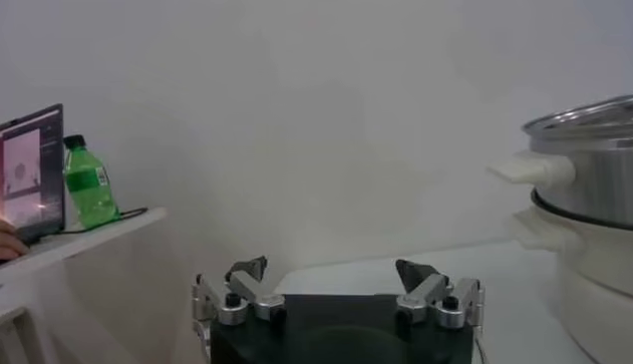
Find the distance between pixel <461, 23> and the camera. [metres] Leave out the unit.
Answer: 0.548
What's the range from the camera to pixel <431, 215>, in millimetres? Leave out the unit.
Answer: 626
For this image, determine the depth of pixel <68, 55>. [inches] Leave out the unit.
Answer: 31.4
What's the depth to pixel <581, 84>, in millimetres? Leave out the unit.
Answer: 514
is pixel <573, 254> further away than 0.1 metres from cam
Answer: Yes.
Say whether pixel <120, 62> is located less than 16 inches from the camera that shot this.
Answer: No.
